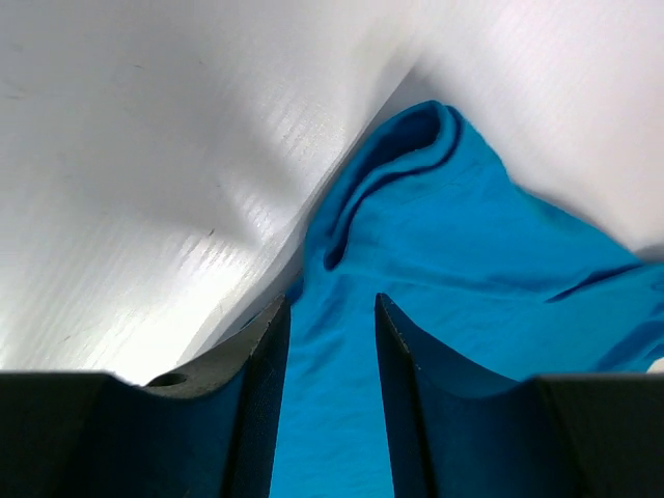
Compute the norm of the vector from pixel <488, 132> to pixel <338, 186>. Give it in inches. Tell me briefly.
Answer: Just about 2.9 inches.
What's the distance from my viewpoint to pixel <505, 70>? Give it in inches. Tell me briefly.
Answer: Maybe 6.2 inches.
Checking: how far is pixel <488, 132> from my camera right now? Give it in inches. Tell me briefly.
Answer: Roughly 6.8 inches from the viewpoint.
